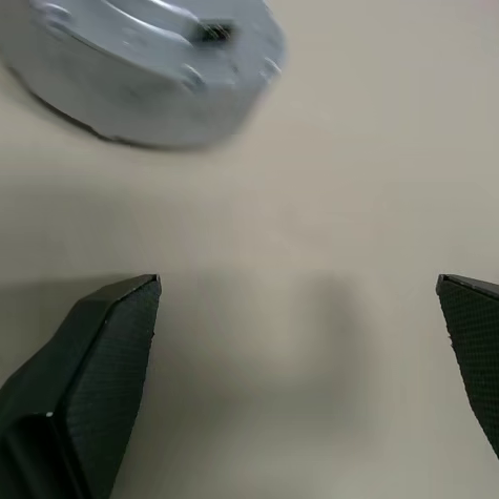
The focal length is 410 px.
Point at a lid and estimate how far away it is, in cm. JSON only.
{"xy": [133, 59], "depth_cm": 9.6}
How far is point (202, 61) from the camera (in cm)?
10.6
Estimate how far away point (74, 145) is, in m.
0.112
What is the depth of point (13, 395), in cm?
5.8
